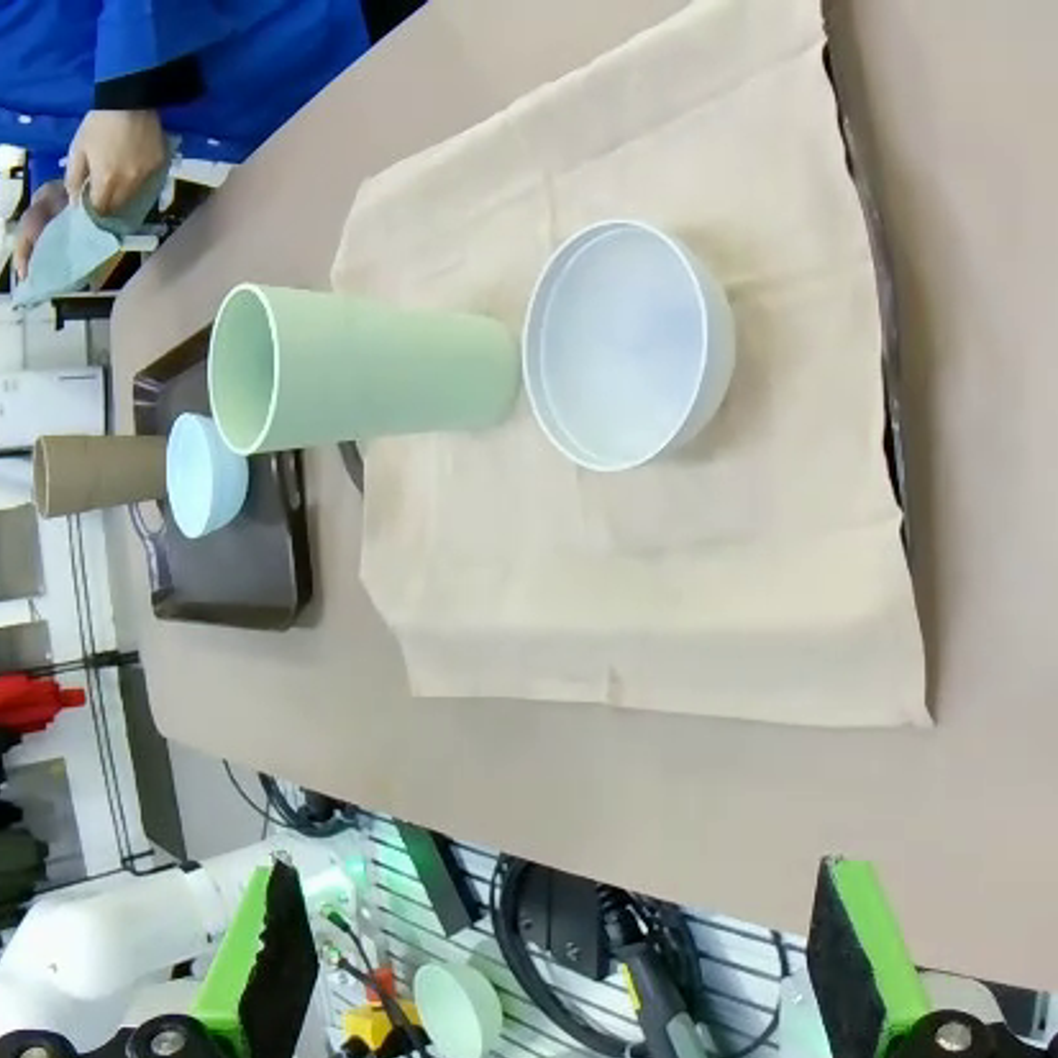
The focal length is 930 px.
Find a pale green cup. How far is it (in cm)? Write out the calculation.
Position in the image: (359, 365)
Edges: (363, 298), (363, 439)
Apparent size = 439 - 298 = 141 px
Real size ≈ 7.4 cm
Distance from the camera = focal length * real size / apparent size = 930 * 7.4 / 141 = 48.8 cm
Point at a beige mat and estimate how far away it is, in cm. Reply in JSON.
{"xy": [744, 590], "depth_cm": 41.7}
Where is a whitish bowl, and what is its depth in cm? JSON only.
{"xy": [628, 341], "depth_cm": 45.1}
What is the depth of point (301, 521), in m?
0.746
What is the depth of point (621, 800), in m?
0.525
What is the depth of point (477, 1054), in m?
0.870
